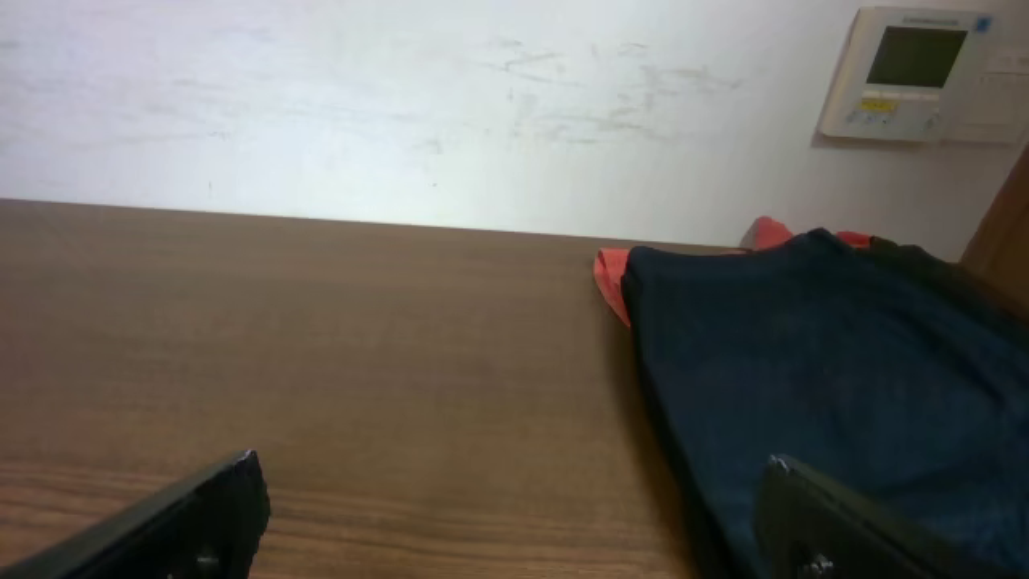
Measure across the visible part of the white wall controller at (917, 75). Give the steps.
True size ≈ 15.2 cm
Edges: (839, 69), (977, 80)
Apparent size = √((977 - 839)² + (80 - 69)²) = 138 px
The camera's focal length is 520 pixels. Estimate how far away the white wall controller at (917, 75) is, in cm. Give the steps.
Distance from the camera = focal length × true size / apparent size = 520 × 15.2 / 138 = 57.3 cm
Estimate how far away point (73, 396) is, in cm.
34.6
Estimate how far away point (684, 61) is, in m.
0.56
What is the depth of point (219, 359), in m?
0.39
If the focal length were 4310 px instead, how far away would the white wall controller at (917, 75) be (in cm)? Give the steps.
Distance from the camera = focal length × true size / apparent size = 4310 × 15.2 / 138 = 474.7 cm
